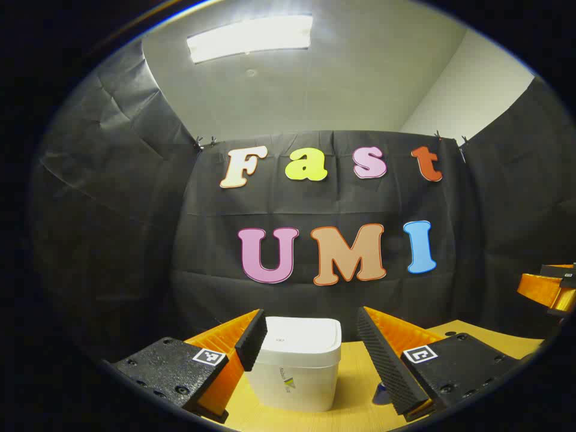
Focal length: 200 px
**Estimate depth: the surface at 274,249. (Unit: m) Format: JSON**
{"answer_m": 0.845}

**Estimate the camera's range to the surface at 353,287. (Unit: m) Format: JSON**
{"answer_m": 0.754}

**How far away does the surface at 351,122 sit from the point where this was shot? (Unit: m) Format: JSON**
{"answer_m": 2.043}

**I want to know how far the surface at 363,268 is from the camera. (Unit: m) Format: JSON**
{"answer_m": 0.762}

